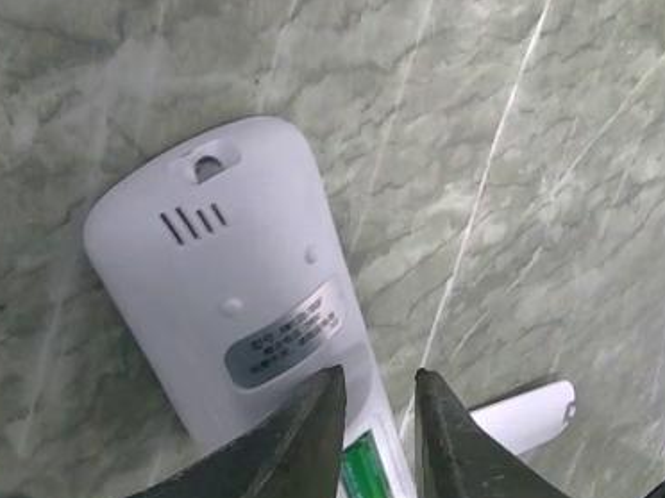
How far is the point at <154, 288> from where the picture was taken? No need to be exact.

123 mm

Tell me if the point at <192, 252> is farther away than the point at <658, 111>.

no

Looking at this photo, what's the depth of the point at <576, 257>? No need to be exact.

234 mm

Does the point at <306, 436> or the point at <485, 193> sit farther from the camera?

the point at <485, 193>

